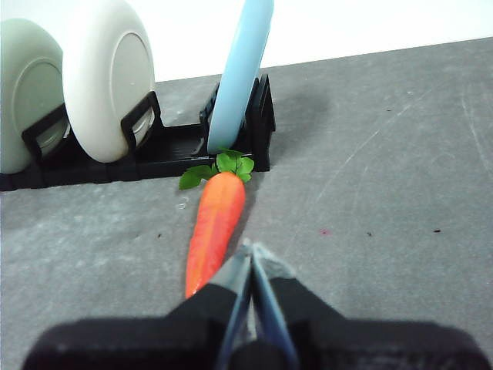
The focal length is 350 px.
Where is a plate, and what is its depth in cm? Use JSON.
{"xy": [242, 68], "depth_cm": 32.1}
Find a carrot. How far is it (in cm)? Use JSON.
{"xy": [221, 204], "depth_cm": 31.2}
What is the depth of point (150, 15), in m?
0.710
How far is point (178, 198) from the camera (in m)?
0.391
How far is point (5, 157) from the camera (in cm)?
42.7
